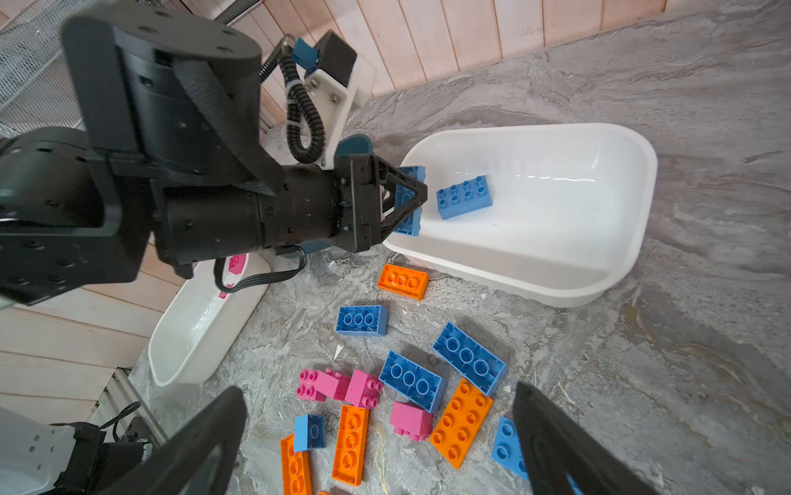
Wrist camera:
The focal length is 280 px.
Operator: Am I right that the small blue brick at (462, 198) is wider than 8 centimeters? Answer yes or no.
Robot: no
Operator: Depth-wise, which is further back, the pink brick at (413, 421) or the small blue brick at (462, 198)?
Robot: small blue brick
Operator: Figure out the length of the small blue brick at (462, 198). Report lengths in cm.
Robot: 6.4
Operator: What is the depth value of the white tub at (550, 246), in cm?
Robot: 28.8
